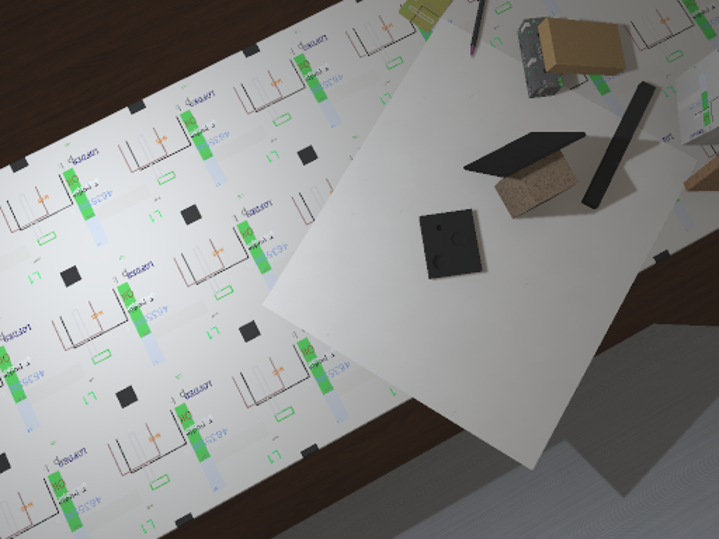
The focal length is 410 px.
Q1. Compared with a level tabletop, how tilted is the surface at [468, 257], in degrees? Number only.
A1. 0

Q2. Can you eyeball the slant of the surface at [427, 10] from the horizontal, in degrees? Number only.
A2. 0

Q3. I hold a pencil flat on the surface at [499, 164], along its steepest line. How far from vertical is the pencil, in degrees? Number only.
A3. 28

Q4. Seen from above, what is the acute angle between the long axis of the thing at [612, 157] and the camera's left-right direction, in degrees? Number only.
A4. 62

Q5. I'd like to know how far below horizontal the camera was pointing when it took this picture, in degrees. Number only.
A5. 84

